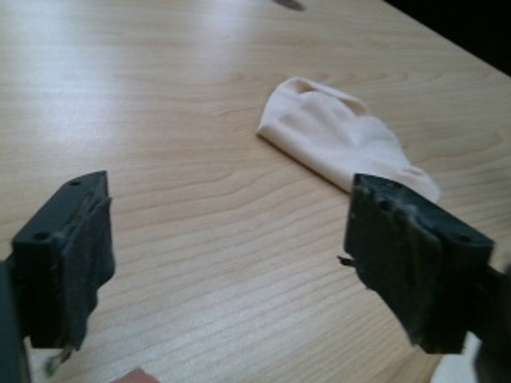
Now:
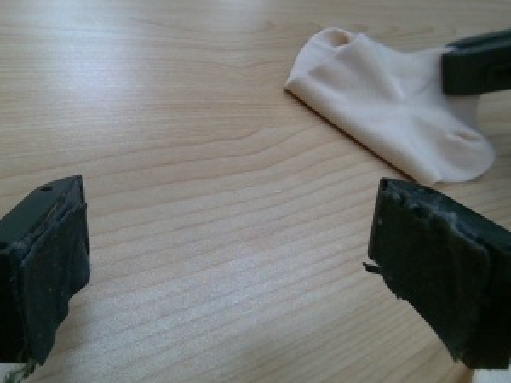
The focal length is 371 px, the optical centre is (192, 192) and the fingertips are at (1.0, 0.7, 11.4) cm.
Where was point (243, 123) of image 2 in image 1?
[219, 166]
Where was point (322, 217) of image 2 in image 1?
[293, 249]
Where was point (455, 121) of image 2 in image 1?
[403, 160]
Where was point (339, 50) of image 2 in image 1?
[303, 97]
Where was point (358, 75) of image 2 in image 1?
[321, 120]
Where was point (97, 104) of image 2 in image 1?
[85, 154]
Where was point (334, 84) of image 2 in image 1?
[301, 128]
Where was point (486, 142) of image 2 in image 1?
[429, 177]
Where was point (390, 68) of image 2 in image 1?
[349, 112]
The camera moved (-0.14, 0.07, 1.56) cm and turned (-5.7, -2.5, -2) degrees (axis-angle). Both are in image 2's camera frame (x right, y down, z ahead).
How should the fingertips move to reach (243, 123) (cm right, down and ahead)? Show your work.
In image 1: (219, 166)
Lens distortion: small
With the camera's turn undone = (219, 166) rotated by (5.7, 2.5, 2) degrees = (237, 130)
Parallax in y = 130 - 123 = 7 px, too small to triangulate
Depth by eye: about 17.6 cm
Right of the camera = (x - centre x) * depth / focal length = (243 - 192) * 17.6 / 371 = 2.4 cm
Down from the camera = (y - centre y) * depth / focal length = (123 - 192) * 17.6 / 371 = -3.3 cm
Offset = (right, down, depth) - fingertips = (2.4, -3.3, 17.6) - (1.0, 0.7, 11.4) = (1.4, -4.0, 6.2) cm
Between the fingers? no
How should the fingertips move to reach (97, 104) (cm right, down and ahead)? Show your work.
In image 1: (85, 154)
Lens distortion: small
With the camera's turn undone = (85, 154) rotated by (5.7, 2.5, 2) degrees = (103, 113)
Parallax in y = 113 - 104 = 9 px, too small to triangulate
Depth by eye: about 15.9 cm
Right of the camera = (x - centre x) * depth / focal length = (97 - 192) * 15.9 / 371 = -4.1 cm
Down from the camera = (y - centre y) * depth / focal length = (104 - 192) * 15.9 / 371 = -3.8 cm
Offset = (right, down, depth) - fingertips = (-4.1, -3.8, 15.9) - (1.0, 0.7, 11.4) = (-5.1, -4.5, 4.5) cm
Between the fingers? no
